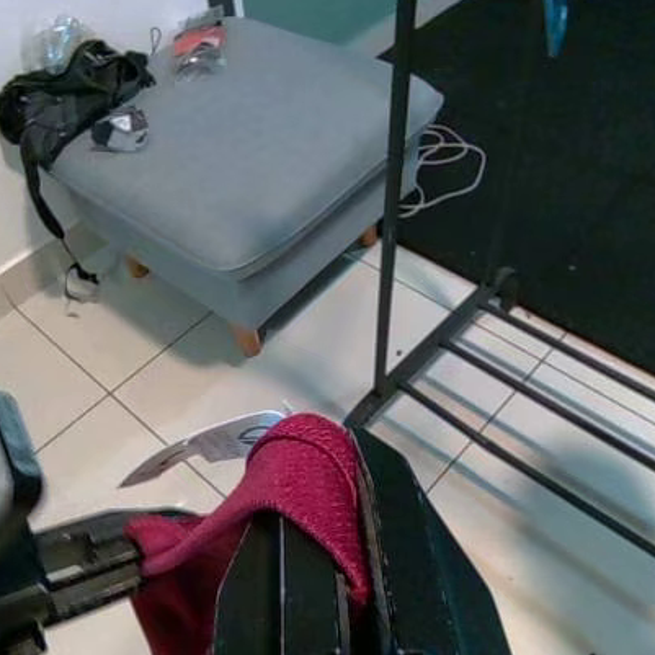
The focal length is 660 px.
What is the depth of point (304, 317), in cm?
130.7
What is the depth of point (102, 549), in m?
0.22
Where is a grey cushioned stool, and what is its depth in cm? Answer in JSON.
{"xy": [255, 180], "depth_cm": 100.3}
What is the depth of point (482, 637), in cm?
6.9
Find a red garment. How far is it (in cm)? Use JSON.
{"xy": [302, 467], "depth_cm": 8.4}
